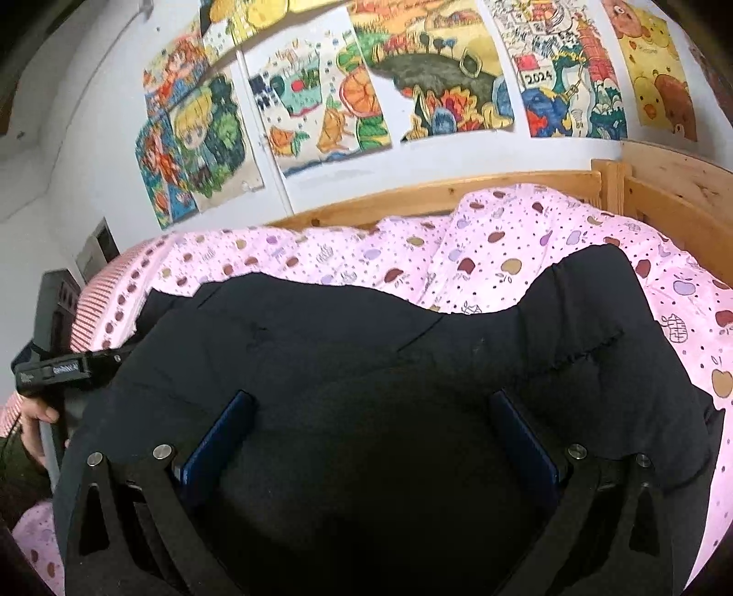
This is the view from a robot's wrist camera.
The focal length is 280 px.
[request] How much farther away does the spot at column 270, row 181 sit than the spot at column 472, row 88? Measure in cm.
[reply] 20.9 centimeters.
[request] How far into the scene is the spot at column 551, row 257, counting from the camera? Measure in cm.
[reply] 17.7 centimeters.
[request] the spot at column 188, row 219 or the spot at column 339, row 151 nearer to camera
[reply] The spot at column 339, row 151.
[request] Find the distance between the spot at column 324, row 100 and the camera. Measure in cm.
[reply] 45.5 centimeters.
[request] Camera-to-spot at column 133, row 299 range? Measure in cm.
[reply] 31.0 centimeters.
